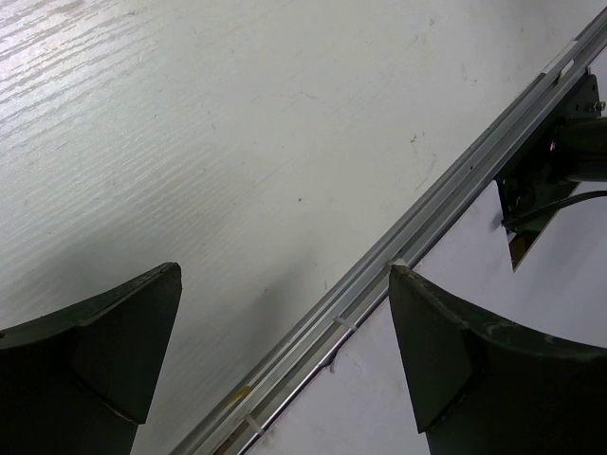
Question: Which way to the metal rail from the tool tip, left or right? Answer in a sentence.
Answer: Aligning the TCP with the metal rail requires a shift to the left.

